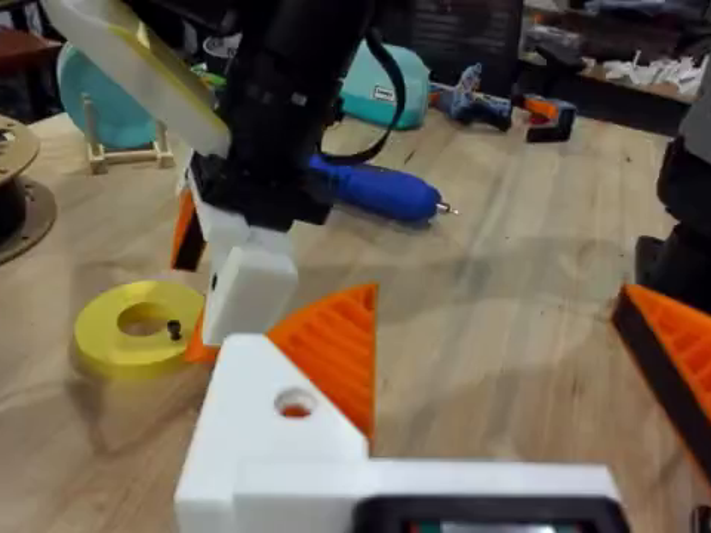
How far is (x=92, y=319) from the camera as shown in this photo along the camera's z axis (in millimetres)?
377

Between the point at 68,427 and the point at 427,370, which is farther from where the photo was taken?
the point at 427,370

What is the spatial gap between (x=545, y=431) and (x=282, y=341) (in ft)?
0.858

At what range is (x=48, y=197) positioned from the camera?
52.3cm

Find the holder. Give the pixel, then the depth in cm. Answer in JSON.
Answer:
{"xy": [94, 139], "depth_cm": 57.8}

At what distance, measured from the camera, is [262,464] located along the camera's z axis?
11.0 cm

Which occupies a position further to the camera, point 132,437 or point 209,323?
point 132,437

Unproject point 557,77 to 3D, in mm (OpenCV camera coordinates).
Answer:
(654, -610, 1739)

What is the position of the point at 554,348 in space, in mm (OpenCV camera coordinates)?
(158, 65, 423)

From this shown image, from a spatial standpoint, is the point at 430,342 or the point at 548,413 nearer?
the point at 548,413

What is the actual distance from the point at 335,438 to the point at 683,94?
1.807 metres

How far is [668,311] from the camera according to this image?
196mm

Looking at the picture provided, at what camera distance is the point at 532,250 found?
53.9 cm

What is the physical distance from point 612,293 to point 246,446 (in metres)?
0.457

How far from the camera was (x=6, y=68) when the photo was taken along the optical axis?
1209 mm

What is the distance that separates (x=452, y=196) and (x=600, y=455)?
0.345 meters

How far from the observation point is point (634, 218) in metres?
0.618

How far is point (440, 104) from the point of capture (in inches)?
33.55
